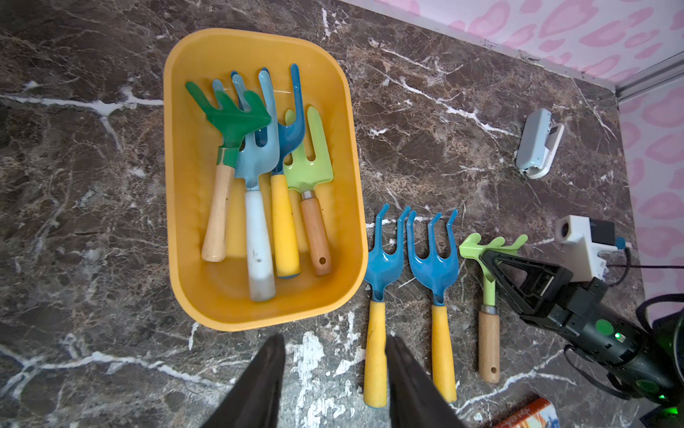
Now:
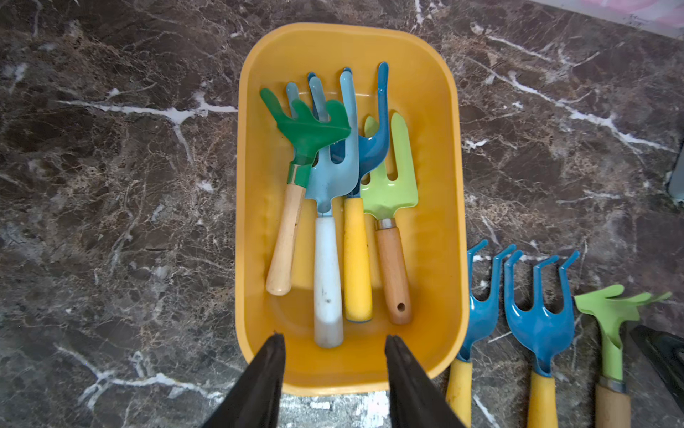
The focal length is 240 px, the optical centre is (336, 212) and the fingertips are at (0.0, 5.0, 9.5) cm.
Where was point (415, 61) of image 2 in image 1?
[317, 64]
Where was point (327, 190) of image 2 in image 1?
[254, 170]
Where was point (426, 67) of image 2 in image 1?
[326, 68]
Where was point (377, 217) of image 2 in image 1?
[300, 191]
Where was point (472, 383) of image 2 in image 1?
[386, 319]
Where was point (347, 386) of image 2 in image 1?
[277, 318]
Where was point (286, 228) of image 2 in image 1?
[217, 202]
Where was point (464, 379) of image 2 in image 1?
[378, 316]
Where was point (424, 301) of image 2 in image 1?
[342, 256]
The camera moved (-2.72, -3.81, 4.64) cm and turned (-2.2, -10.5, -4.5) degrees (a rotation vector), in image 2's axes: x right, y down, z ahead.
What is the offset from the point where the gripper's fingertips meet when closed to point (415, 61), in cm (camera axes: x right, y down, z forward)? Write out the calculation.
In image 1: (317, 64)
Lens distortion: small
Without the rotation = (317, 64) rotated by (2.2, 10.5, 4.5) degrees = (374, 51)
Shift in x = 374 − 415 = -41 px
Pixels from centre = 374 − 336 = 38 px
Depth = (focal length × move right − pixels from centre × move ahead) / shift = (240 × (-2.72) − 38 × 4.64) / (-41) = (-652.8 − 176.32) / (-41) = -829.12 / (-41) = 20.2 cm
Right of the camera ≈ 6.7 cm
Down from the camera ≈ -11.9 cm
From the fingertips = (right, down, depth) − fingertips = (6.7, -11.9, 20.2) − (0.0, 5.0, 9.5) = (6.7, -16.9, 10.7) cm
Between the fingers? no
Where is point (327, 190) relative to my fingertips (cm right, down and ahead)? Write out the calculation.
In image 1: (254, 170)
Lens distortion: small
Without the rotation = (254, 170) rotated by (2.2, 10.5, 4.5) degrees = (304, 158)
Shift in y = 158 − 190 = -32 px
Pixels from centre = 158 − 212 = -54 px
Depth = (focal length × move down − pixels from centre × move ahead) / shift = (240 × (-3.81) − (-54) × 4.64) / (-32) = (-914.4 − (-250.56)) / (-32) = -663.84 / (-32) = 20.7 cm
Right of the camera = (x − centre x) × depth / focal length = (327 − 336) × 20.7 / 240 = -0.8 cm
Down from the camera = (y − centre y) × depth / focal length = (190 − 212) × 20.7 / 240 = -1.9 cm
From the fingertips = (right, down, depth) − fingertips = (-0.8, -1.9, 20.7) − (0.0, 5.0, 9.5) = (-0.8, -6.9, 11.2) cm
Between the fingers? no
